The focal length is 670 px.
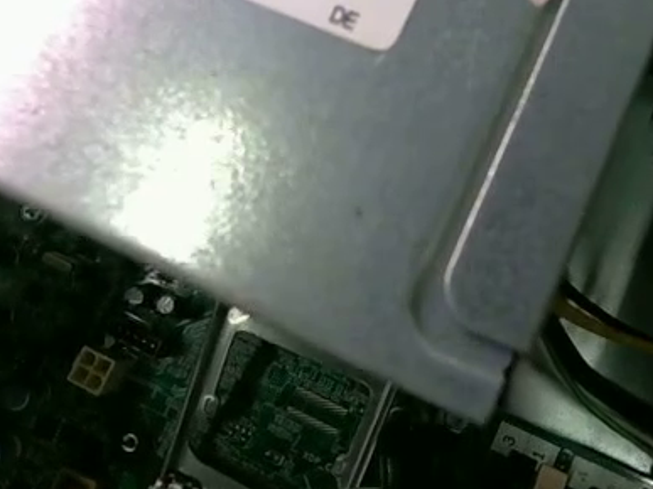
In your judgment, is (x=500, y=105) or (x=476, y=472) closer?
(x=500, y=105)

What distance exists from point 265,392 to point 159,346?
32 mm

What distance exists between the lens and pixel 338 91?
44 mm

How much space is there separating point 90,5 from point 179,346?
151 mm

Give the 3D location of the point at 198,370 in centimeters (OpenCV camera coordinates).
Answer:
(-3.5, 3.4, 18.8)

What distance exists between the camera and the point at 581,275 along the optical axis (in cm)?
18.4

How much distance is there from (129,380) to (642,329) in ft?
0.47

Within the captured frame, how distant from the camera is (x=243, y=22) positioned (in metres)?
0.05

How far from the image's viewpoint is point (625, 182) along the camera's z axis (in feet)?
0.61

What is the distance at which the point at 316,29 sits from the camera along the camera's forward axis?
4.5cm

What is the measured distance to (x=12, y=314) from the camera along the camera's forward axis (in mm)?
197

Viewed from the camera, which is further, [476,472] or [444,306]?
[476,472]

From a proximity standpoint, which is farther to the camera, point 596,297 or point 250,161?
point 596,297

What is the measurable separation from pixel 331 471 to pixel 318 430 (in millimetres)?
11

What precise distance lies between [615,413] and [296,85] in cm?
15.4

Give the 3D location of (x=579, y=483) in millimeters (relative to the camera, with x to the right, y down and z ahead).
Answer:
(65, 61, 171)

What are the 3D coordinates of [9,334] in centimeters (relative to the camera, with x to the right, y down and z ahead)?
(-8.9, 2.5, 19.6)

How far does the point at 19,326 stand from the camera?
0.643ft

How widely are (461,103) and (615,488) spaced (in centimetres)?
16.0

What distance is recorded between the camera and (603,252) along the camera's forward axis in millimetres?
184

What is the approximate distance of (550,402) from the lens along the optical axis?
18.0cm
